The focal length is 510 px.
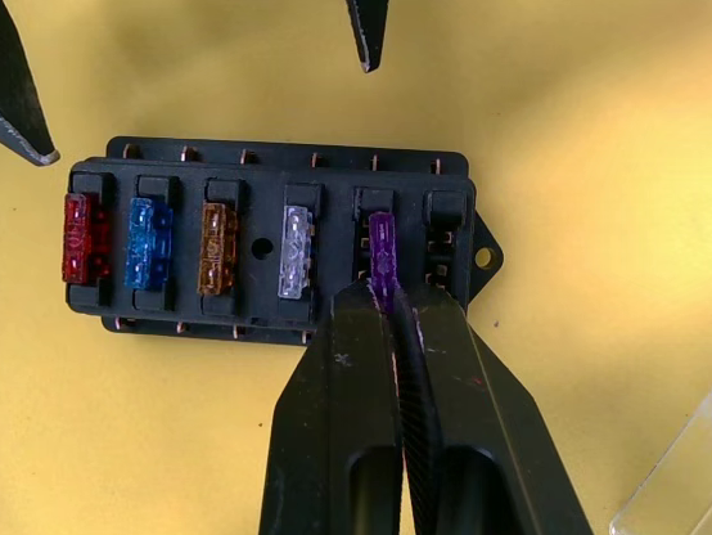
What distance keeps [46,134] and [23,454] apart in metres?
0.096

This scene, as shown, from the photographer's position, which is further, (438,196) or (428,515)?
(438,196)

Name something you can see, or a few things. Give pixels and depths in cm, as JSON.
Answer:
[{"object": "purple fuse", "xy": [381, 265], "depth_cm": 10.6}, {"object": "blue fuse", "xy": [148, 243], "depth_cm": 11.2}, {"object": "orange-brown fuse", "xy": [212, 248], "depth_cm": 11.2}, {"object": "pale grey fuse", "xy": [297, 252], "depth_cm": 11.2}, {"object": "red fuse", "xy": [80, 238], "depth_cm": 11.2}]

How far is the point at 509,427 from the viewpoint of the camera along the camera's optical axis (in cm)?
6.3

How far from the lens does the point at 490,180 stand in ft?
0.445

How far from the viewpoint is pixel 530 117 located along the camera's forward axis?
0.135 m

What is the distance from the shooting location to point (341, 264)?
11.5 centimetres

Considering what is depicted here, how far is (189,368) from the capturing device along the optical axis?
0.141 m

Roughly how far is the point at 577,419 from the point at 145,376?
120mm

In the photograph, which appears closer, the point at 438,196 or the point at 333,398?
the point at 333,398

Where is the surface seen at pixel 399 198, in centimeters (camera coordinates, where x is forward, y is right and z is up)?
(11.4, 1.0, 1.6)

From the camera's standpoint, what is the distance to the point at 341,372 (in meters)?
0.067

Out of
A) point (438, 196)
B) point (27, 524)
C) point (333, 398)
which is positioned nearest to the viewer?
point (333, 398)

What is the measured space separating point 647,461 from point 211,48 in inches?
6.45

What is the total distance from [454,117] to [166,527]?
0.142 metres

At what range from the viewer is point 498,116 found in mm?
135

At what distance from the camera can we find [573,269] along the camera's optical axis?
13.6 centimetres

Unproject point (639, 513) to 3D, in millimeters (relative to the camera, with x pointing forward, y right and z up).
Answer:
(139, 76, -66)
